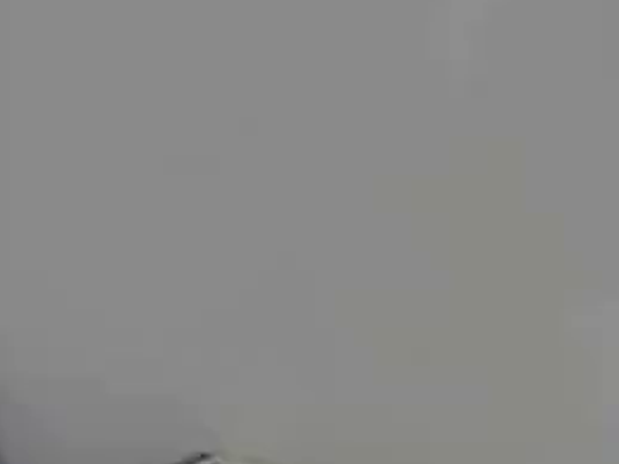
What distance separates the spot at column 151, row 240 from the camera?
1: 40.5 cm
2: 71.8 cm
2
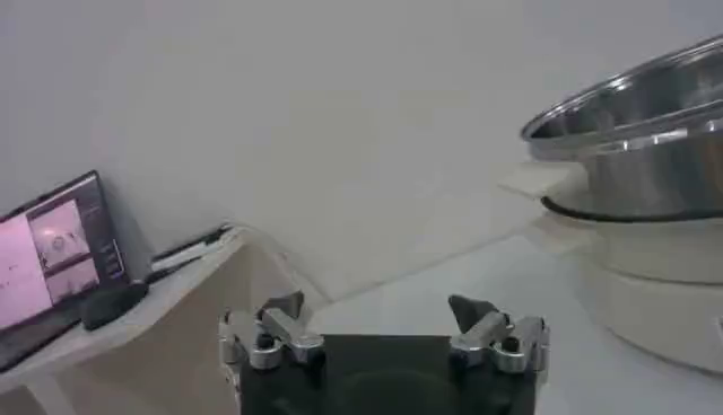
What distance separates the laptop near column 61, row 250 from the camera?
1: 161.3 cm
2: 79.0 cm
2
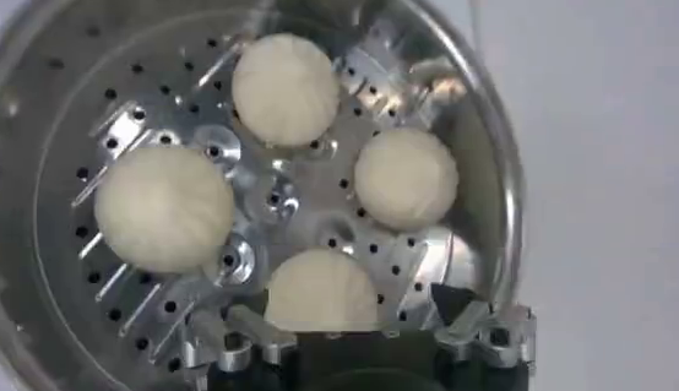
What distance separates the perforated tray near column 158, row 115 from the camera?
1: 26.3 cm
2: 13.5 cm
1
